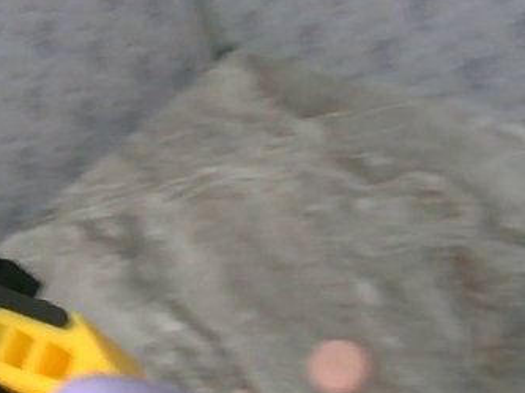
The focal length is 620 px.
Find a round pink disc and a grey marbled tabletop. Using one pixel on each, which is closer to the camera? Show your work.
Round pink disc: at (341, 366), depth ≈ 50.5 cm
Grey marbled tabletop: at (424, 223), depth ≈ 59.5 cm
Depths: 50.5 < 59.5
Answer: round pink disc
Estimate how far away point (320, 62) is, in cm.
84.3
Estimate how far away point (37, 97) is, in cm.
84.6
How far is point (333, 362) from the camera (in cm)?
50.9
